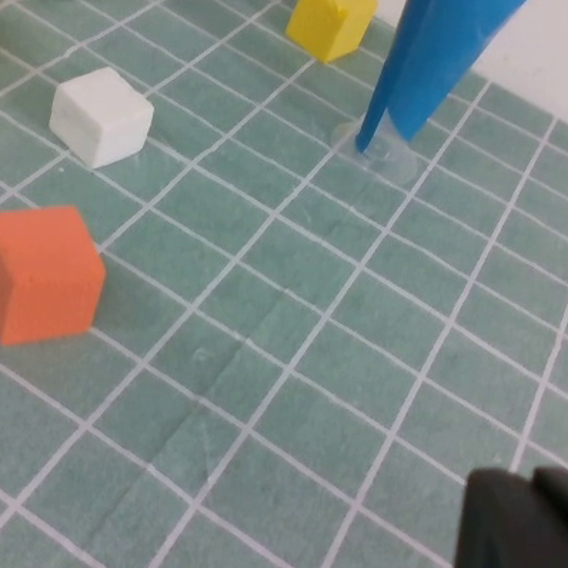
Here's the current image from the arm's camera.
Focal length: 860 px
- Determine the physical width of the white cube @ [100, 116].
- 4.8 centimeters
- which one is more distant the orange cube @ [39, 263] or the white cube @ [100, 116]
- The white cube
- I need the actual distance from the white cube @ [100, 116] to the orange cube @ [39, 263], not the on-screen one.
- 11.6 centimeters
